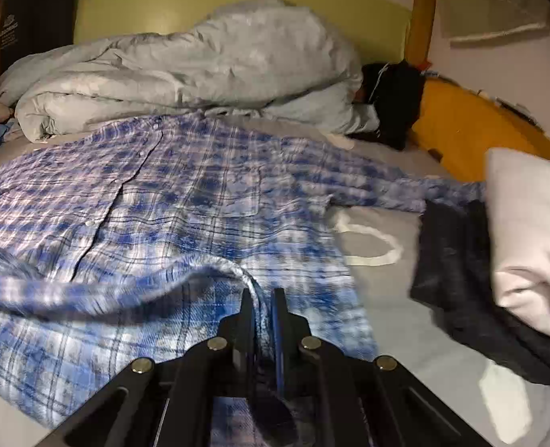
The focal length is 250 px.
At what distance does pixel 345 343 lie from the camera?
16.4cm

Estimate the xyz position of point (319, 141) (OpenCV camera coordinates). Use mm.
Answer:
(92, -170, 484)

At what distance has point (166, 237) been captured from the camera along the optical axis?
0.231 metres

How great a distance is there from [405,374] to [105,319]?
7.87 inches

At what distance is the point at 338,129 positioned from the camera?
0.556m

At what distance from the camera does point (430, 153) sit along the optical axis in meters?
0.607

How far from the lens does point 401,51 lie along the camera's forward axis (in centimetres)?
80.8

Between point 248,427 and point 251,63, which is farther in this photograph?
point 251,63

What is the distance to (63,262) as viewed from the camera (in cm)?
18.7

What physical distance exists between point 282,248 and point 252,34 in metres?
0.548

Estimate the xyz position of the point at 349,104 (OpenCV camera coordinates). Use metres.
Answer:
(0.187, -0.296, 0.543)

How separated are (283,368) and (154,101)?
2.031 feet

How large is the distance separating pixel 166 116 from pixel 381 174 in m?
0.445

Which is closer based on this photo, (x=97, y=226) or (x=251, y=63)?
(x=97, y=226)

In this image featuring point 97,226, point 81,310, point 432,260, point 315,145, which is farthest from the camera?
point 315,145

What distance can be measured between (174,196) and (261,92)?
0.367 m

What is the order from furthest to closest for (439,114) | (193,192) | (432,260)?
(439,114) → (193,192) → (432,260)

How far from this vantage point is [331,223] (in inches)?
11.19

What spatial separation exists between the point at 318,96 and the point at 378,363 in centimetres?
59.6

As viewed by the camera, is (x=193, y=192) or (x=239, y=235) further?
(x=193, y=192)

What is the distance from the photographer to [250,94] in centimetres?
51.5

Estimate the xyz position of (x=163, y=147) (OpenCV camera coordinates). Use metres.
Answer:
(-0.207, -0.144, 0.410)

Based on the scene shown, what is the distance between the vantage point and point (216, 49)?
1.671 feet
